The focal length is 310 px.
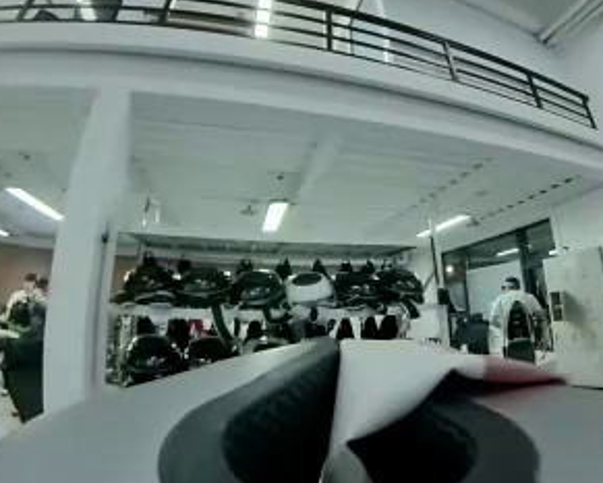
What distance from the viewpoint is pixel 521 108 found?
7.289 ft

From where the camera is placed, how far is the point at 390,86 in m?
1.95

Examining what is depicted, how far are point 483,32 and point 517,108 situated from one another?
1762 mm

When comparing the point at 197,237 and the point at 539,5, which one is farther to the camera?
the point at 539,5

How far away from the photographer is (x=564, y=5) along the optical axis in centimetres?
293.0

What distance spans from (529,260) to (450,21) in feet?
13.76

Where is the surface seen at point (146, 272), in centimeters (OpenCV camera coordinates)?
(-86.0, 18.8, 169.9)

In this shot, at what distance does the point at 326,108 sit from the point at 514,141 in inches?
67.73

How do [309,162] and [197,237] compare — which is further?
[309,162]

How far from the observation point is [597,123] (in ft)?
10.10

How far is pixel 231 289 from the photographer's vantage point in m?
1.78

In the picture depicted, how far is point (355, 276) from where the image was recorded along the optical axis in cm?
197.4

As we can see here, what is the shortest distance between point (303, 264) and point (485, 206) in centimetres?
370.3

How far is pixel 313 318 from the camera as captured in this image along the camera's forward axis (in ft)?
5.39

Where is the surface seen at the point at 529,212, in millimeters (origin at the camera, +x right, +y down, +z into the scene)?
(3719, -366, 4365)

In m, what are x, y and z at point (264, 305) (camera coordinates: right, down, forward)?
(-0.197, 0.340, 1.675)

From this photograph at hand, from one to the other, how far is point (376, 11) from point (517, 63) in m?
2.02

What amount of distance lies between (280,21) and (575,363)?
5.24 metres

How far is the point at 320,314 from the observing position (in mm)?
1655

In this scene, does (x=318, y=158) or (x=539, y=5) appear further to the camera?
(x=539, y=5)

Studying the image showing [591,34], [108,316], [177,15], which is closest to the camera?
[108,316]

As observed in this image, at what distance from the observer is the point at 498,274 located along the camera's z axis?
5423mm

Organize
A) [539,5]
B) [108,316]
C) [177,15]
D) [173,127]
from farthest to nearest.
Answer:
[539,5] > [173,127] > [177,15] > [108,316]
